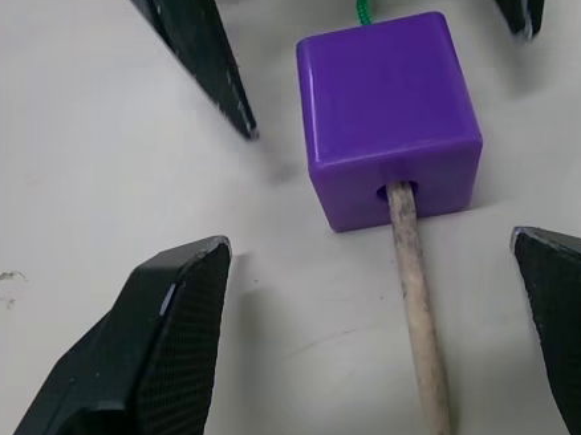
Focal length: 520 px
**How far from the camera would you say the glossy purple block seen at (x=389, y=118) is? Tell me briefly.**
87 mm, roughly.

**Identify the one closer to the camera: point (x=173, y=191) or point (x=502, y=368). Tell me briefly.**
Point (x=502, y=368), it seems.

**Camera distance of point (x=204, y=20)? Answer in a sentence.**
I'd estimate 94 mm.

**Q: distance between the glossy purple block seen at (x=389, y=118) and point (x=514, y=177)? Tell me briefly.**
Approximately 36 mm.

